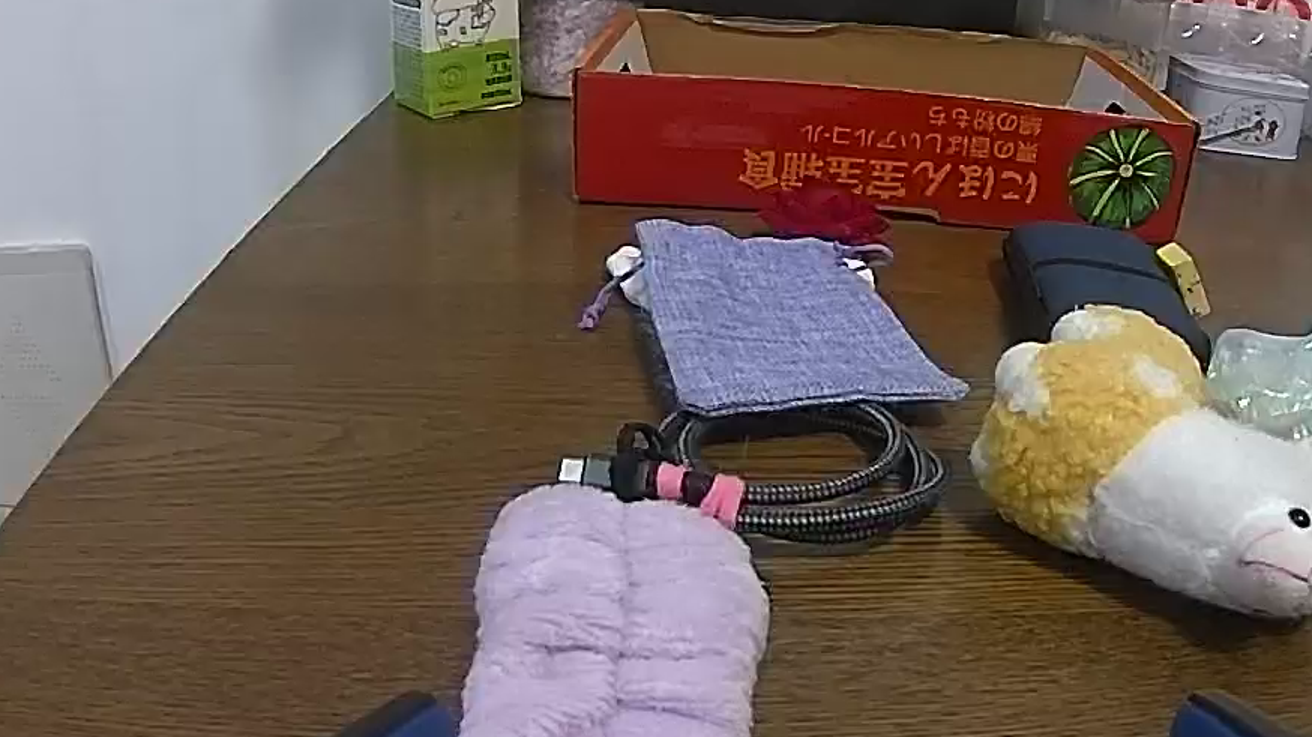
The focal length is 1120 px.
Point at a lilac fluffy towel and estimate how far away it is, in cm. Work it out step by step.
Location: (605, 719)
Opposite edges: (467, 671), (754, 712)
Size in the image = sqrt((754 - 467)**2 + (712 - 671)**2) = 290 px
True size ~ 5.3 cm
Distance = focal length * true size / size in the image = 1120 * 5.3 / 290 = 20.5 cm
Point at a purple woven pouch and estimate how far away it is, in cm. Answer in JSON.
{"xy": [793, 314], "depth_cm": 42.0}
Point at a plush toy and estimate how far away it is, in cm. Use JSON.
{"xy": [1168, 479], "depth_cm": 28.4}
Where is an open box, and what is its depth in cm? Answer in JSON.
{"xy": [883, 149], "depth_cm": 54.6}
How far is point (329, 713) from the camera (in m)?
0.239
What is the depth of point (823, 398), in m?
0.353
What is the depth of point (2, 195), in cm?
84.2
